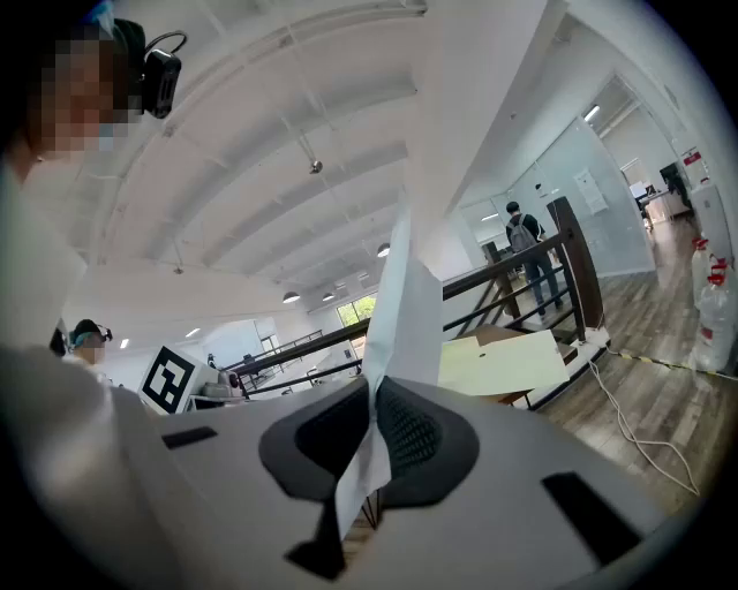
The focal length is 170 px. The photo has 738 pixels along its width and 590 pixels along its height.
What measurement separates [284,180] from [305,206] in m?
0.852

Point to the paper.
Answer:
[403,311]

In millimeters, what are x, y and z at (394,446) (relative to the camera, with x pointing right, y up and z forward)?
(13, -89, 82)

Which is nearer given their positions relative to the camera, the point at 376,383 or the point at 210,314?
the point at 376,383

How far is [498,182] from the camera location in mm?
3028

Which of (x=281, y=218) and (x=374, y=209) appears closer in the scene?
(x=281, y=218)

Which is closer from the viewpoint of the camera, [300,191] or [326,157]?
[326,157]

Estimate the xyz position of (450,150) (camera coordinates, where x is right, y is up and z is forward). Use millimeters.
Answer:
(1028, 1895, 1810)

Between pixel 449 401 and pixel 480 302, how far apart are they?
110.42 inches

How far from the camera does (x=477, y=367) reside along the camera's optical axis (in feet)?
1.779

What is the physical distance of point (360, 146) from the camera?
2.567 m

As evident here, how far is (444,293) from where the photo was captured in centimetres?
99.4

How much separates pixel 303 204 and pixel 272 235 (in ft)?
3.837

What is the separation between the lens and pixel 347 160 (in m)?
2.784

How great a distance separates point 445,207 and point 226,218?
13.685 feet

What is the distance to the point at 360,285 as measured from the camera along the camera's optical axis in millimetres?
5643

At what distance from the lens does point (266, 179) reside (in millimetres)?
2336

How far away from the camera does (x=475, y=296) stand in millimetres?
2439
